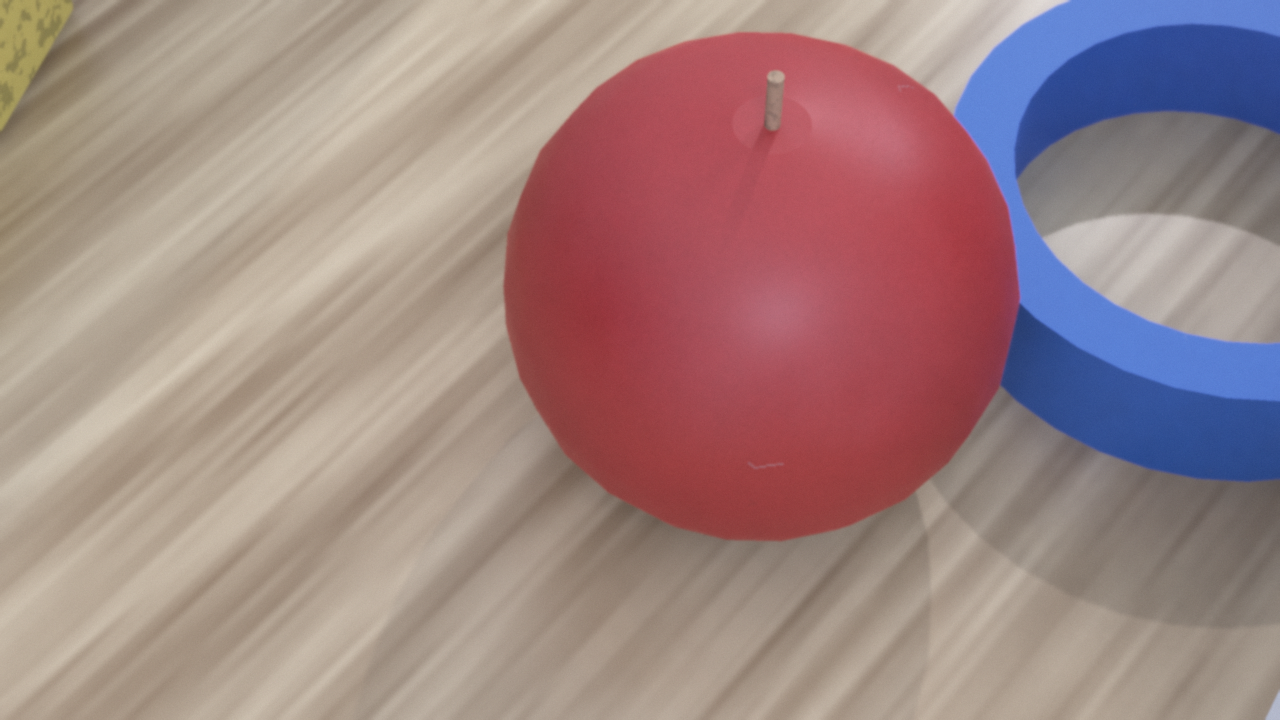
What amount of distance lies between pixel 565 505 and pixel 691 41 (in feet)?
0.273

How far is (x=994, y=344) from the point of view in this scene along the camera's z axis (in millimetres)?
348

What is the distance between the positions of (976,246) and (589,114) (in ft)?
0.208

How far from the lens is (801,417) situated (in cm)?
33.2

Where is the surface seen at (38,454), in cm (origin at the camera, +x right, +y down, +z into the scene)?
(-10.5, 1.6, 39.3)

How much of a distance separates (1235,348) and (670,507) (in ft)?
0.336

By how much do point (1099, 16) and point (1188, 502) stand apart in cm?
9.7

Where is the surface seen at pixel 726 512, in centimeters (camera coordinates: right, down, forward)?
(1.3, 2.3, 34.6)

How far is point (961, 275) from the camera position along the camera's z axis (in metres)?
0.338

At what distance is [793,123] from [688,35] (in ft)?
0.405

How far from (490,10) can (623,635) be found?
0.488ft

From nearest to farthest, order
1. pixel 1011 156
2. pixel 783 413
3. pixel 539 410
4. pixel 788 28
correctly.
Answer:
pixel 783 413
pixel 539 410
pixel 1011 156
pixel 788 28

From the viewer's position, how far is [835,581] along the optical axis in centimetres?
37.9

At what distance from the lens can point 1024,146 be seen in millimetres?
426

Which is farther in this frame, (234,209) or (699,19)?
(699,19)

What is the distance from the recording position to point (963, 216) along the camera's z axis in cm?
34.1

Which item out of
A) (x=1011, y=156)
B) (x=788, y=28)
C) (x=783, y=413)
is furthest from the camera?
(x=788, y=28)

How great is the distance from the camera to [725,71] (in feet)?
1.135

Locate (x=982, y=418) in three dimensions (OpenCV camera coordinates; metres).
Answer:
(0.061, 0.010, 0.399)

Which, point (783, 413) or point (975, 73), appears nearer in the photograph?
point (783, 413)

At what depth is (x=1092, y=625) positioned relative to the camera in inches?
14.73

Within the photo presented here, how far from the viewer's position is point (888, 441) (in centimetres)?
33.9
